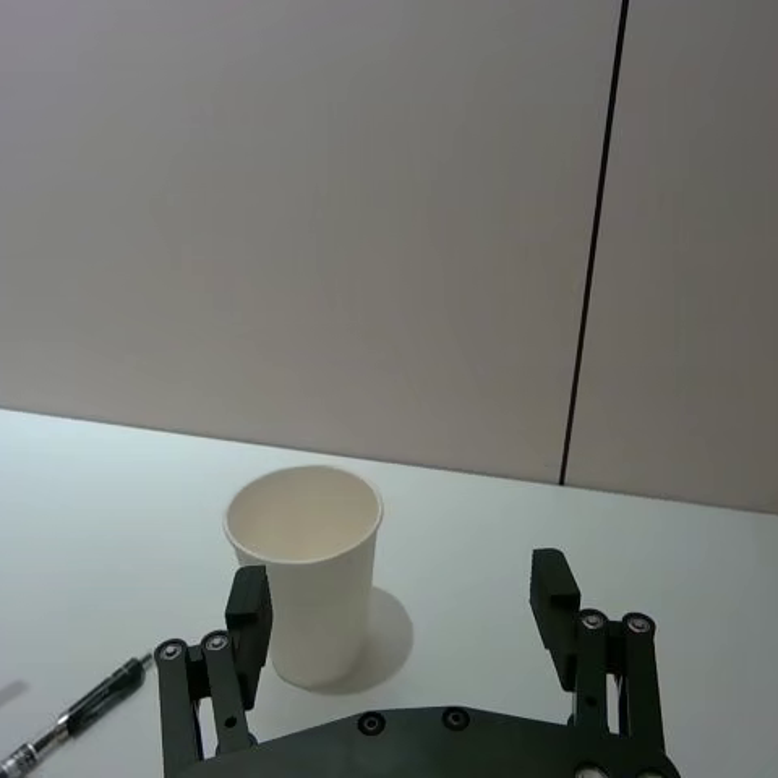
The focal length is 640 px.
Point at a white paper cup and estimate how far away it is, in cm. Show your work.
Location: (303, 522)
Edge pixels: (286, 470), (356, 662)
Apparent span = √((356 − 286)² + (662 − 470)²) = 204 px
Real span ≈ 13.0 cm
Depth = focal length × real span / apparent span = 640 × 13.0 / 204 = 40.8 cm
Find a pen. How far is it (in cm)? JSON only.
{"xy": [123, 681], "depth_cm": 39.0}
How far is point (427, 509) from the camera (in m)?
0.543
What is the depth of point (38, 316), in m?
0.628
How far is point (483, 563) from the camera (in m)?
0.485
